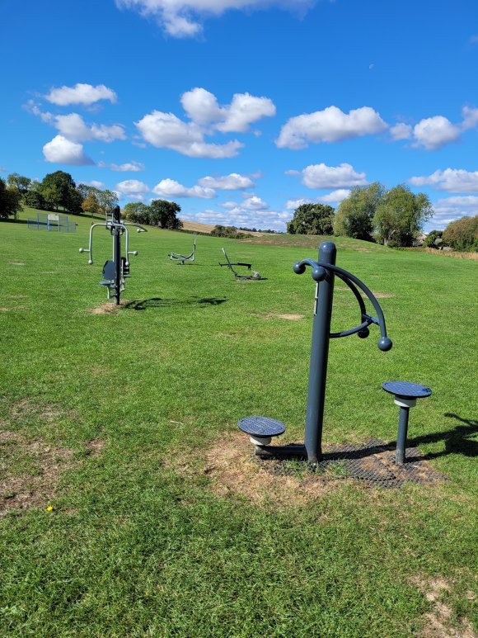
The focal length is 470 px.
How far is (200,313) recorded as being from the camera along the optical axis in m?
9.99

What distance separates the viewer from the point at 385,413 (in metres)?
4.87

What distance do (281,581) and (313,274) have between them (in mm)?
1893

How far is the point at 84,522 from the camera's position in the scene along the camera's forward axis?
9.49ft

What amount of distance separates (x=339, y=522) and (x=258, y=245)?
4503 cm

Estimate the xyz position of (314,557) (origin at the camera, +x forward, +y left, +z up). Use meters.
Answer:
(2.64, -0.42, -1.33)

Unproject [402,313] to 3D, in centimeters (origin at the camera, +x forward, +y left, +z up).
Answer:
(1096, -380, 13)

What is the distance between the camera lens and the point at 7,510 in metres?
3.02

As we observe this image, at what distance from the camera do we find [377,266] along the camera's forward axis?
77.4 feet

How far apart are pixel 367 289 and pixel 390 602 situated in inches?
77.4

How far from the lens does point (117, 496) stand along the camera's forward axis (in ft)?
10.4

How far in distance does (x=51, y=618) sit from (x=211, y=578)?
777mm

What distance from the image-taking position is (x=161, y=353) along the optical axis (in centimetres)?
685

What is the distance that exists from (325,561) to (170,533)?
0.91m

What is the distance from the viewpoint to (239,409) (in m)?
4.79

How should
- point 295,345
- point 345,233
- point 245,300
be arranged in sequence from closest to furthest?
1. point 295,345
2. point 245,300
3. point 345,233

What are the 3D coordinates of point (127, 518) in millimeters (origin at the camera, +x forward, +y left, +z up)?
(2943, 696, -1244)

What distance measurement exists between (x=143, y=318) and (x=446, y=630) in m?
7.69

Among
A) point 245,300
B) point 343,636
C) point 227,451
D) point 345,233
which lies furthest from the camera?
point 345,233

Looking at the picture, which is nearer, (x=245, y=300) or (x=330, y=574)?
(x=330, y=574)

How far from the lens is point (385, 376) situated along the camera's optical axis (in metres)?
6.12

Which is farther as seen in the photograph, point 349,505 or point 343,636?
point 349,505

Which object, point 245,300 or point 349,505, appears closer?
point 349,505
